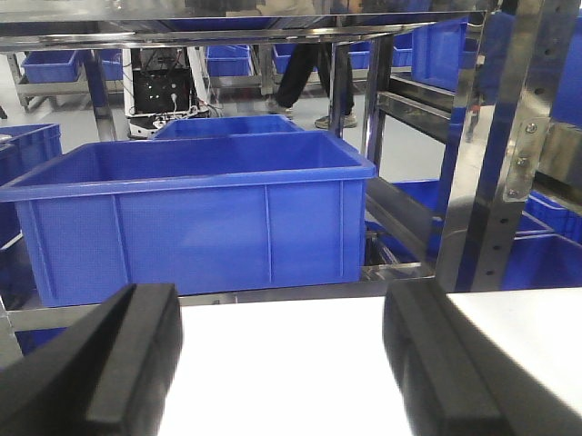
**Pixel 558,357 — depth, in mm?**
453 mm.

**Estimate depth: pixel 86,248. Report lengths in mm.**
579 mm.

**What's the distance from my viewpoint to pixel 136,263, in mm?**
589 mm.

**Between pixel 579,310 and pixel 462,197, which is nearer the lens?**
Pixel 579,310.

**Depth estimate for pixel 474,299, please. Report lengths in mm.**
531 mm.

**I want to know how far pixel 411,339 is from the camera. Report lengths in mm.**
90 mm.

